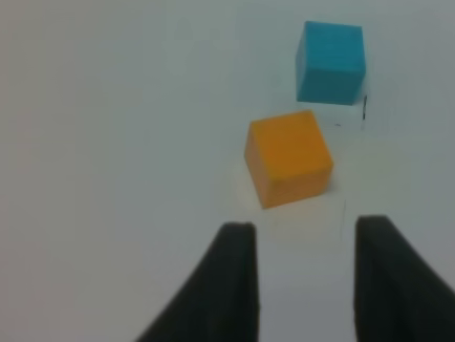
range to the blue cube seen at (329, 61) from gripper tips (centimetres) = 30.1
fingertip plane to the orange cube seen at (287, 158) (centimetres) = 22.6
